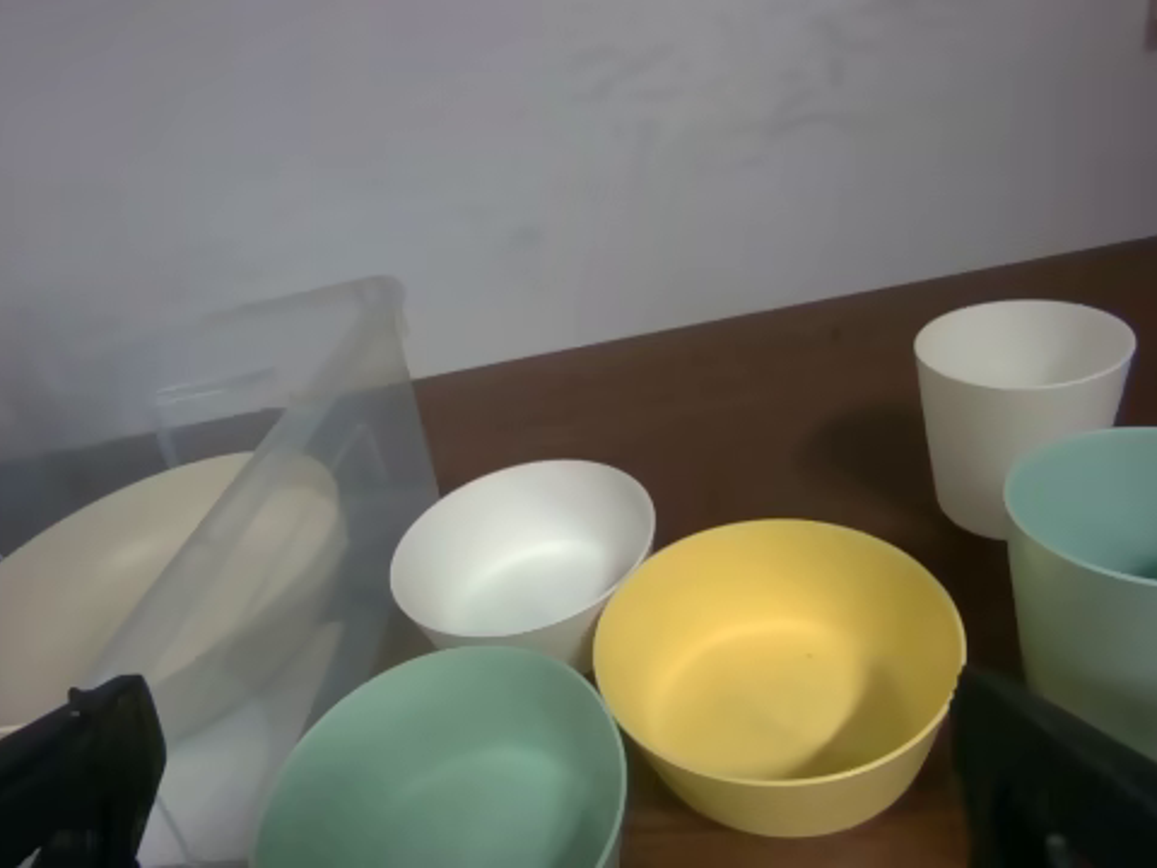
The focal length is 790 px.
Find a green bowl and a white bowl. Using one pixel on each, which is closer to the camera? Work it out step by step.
Green bowl: pixel (454, 772), depth ≈ 29.6 cm
White bowl: pixel (519, 555), depth ≈ 40.2 cm
Depths: 29.6 < 40.2
Closer: green bowl
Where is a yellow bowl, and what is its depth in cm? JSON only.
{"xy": [779, 637], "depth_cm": 31.6}
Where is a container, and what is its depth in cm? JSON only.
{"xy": [1020, 360], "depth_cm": 34.4}
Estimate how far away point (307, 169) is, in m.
0.578
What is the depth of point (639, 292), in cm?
60.2
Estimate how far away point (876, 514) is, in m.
0.374
